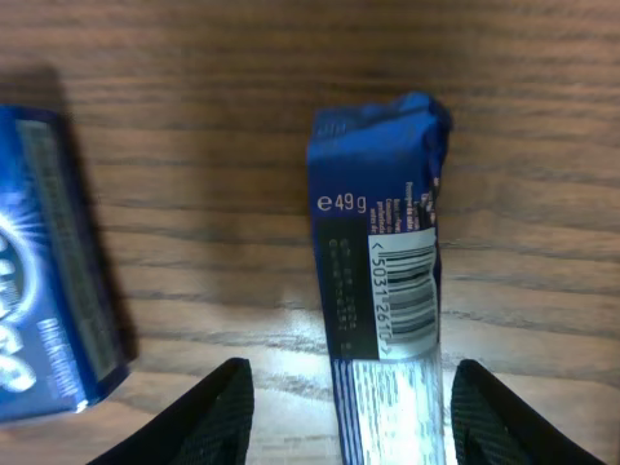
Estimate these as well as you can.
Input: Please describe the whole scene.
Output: A narrow blue packet with a barcode lies on a brown wooden surface, running down to the bottom of the picture. Part of a blue box with pale markings shows at the left edge. Two dark gripper fingers reach in from the bottom, on either side of the packet.
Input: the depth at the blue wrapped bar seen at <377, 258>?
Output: The camera is 9.3 centimetres from the blue wrapped bar seen at <377, 258>.
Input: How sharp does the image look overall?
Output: The image is a little soft and grainy, though the larger print can still be read.
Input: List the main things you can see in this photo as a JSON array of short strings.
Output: ["narrow blue packet with a barcode", "blue box with pale markings", "wooden surface", "two dark gripper fingers"]
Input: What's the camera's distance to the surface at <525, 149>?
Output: Close to 11.1 centimetres.
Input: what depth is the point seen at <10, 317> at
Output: 10.8 centimetres.
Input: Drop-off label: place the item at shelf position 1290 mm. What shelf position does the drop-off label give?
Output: The label gives a shelf position of 1290 mm.
